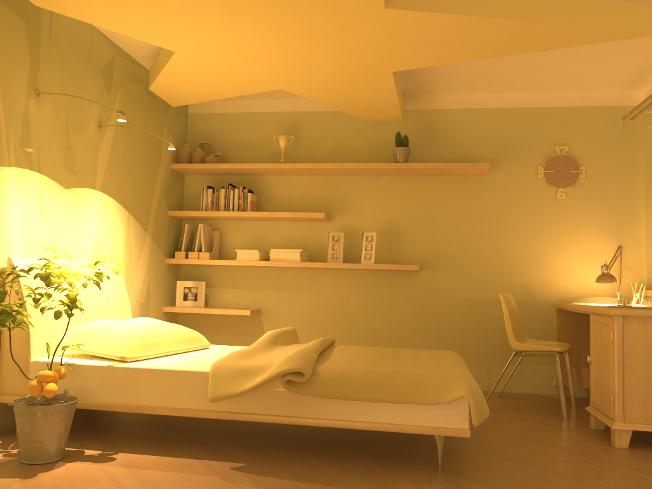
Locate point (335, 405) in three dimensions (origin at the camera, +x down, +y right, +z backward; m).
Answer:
(0.71, 0.04, -2.51)

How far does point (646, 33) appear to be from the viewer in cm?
292

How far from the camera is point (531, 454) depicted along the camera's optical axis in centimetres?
279

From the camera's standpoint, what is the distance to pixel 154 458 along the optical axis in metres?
2.53

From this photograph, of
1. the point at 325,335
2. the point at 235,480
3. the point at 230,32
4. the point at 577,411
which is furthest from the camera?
the point at 325,335

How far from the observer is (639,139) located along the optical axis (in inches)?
175

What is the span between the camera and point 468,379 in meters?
2.41

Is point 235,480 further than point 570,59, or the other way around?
point 570,59

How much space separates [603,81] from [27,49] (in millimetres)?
3889

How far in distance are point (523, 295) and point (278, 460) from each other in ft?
8.88

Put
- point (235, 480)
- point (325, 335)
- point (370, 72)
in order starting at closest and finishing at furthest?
point (235, 480) → point (370, 72) → point (325, 335)

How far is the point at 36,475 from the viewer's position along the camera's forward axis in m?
2.27

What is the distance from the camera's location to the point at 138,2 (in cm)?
277

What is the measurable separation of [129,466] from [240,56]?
2.33m

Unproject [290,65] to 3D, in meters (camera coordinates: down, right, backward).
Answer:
(-1.11, -0.22, -3.51)

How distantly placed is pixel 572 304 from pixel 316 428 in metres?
2.03

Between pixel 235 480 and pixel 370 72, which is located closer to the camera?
pixel 235 480

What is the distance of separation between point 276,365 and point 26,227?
1.60 metres

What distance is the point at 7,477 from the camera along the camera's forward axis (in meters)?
2.23

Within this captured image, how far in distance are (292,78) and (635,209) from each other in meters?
2.85

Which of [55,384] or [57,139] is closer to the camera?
[55,384]

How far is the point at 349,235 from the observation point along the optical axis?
188 inches

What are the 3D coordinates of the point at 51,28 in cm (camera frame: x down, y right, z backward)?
(-122, -155, -319)
